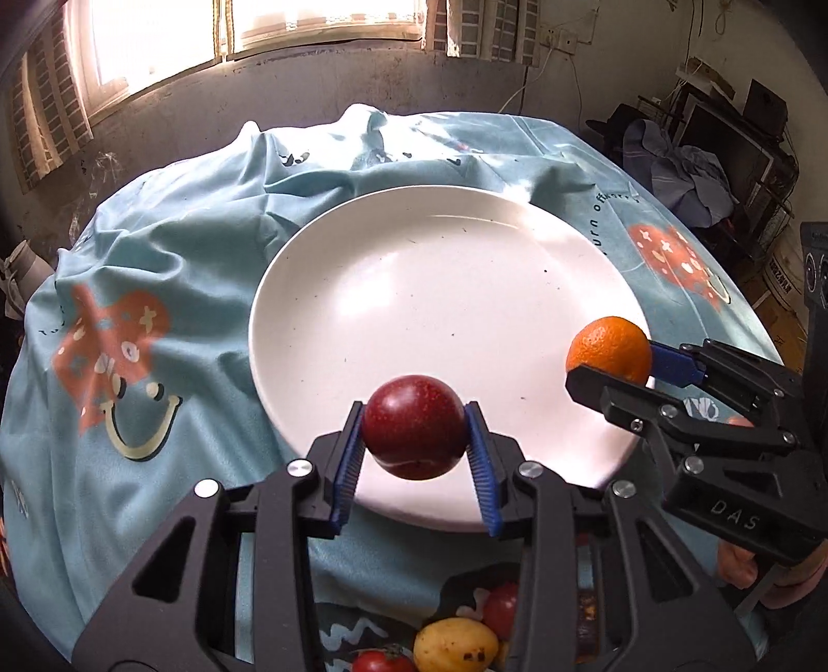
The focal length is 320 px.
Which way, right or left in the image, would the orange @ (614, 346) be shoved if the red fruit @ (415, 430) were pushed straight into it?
right
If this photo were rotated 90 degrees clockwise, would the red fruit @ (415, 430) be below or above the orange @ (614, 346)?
above
